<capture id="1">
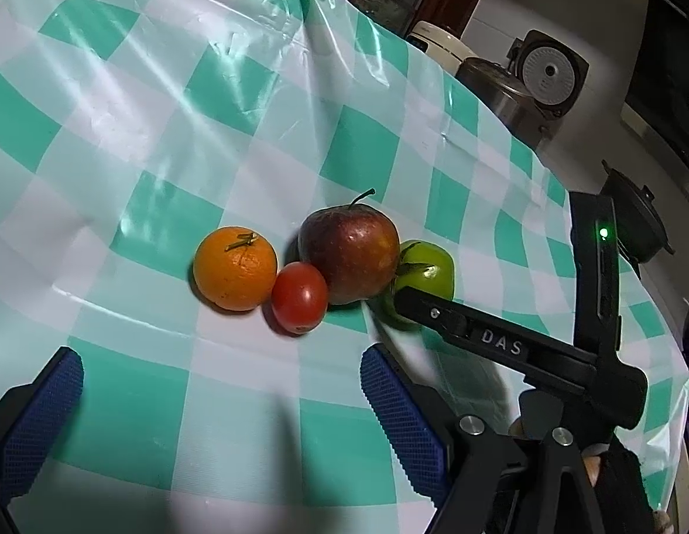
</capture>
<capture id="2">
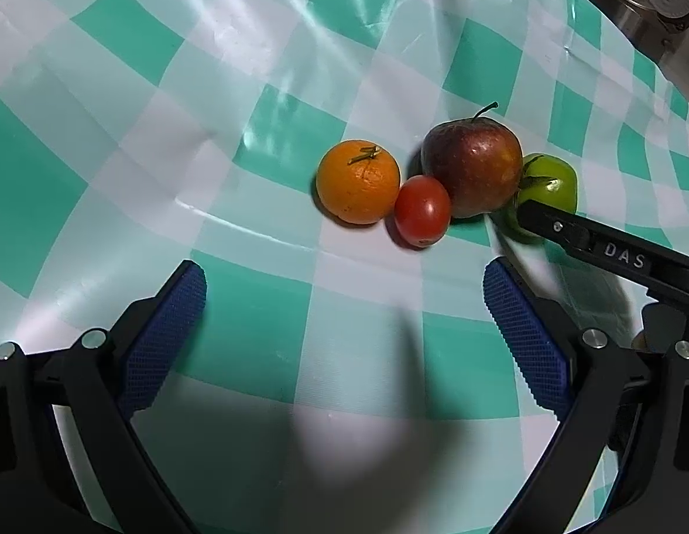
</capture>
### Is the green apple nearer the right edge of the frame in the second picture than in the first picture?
yes

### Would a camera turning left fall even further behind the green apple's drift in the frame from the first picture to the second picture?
yes

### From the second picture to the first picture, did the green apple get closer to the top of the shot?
no

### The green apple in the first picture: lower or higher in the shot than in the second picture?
lower

